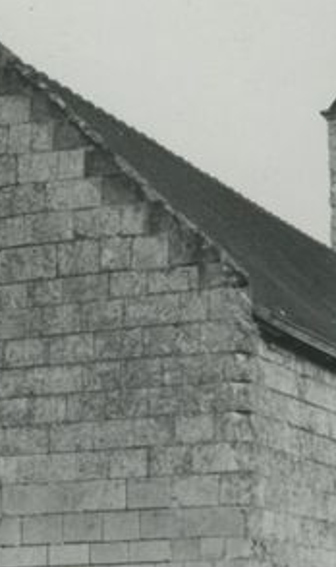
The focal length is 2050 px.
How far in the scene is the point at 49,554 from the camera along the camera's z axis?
1825 cm

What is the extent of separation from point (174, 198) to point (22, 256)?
2.62 meters

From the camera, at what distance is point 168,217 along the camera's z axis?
1840 centimetres

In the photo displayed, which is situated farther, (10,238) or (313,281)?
(313,281)

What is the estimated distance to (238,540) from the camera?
17597mm

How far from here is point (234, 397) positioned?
17.9m

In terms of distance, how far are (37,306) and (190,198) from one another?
13.5 feet

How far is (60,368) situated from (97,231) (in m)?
1.29

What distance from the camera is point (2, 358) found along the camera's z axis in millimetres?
18915

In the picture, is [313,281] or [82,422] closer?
[82,422]

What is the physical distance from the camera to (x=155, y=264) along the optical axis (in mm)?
18409

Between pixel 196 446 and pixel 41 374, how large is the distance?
1.70 metres

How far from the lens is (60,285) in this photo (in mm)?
18839

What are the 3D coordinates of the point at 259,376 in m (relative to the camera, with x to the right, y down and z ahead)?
(0.82, 0.83, 18.27)

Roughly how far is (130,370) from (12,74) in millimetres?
3041

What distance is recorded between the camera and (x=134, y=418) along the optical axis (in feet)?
60.0

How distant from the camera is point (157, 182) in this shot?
21.0 m

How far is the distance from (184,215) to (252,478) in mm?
2513

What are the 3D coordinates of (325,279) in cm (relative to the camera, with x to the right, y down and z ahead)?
(198, -5, 2582)

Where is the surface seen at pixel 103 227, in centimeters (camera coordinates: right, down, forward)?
(-59, -50, 1866)
